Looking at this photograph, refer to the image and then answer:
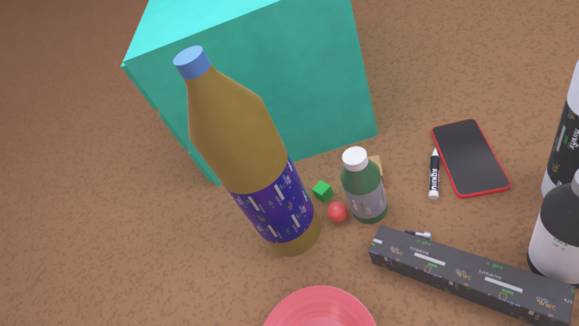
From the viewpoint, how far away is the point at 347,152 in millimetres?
450

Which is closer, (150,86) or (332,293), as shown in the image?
(332,293)

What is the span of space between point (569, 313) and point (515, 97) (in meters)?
0.35

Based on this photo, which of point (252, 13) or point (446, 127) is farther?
point (446, 127)

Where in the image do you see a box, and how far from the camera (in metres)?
(475, 278), 0.385 metres

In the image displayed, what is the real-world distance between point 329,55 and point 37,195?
2.503 feet

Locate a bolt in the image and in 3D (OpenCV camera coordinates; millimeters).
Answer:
(421, 234), at (170, 92, 464)

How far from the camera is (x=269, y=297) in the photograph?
0.49 m

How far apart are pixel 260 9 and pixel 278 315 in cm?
38.0

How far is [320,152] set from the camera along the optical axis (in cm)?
63.0

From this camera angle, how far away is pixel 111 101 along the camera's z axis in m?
1.04

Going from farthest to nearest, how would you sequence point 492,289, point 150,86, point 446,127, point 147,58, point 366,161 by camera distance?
point 446,127, point 150,86, point 147,58, point 366,161, point 492,289

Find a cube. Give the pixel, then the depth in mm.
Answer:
[322, 191], 548 mm

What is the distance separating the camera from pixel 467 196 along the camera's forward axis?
0.48 m

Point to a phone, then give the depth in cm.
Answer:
(469, 160), 51.7 cm

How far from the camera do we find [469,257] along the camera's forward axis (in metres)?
0.40

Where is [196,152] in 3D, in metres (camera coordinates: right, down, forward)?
(-0.155, -0.017, 0.600)

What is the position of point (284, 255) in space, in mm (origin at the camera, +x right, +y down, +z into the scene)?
(-8, 132, 517)

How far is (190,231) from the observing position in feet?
2.01

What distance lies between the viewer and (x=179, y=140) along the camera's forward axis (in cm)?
58.8

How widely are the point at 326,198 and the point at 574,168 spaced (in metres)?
0.30
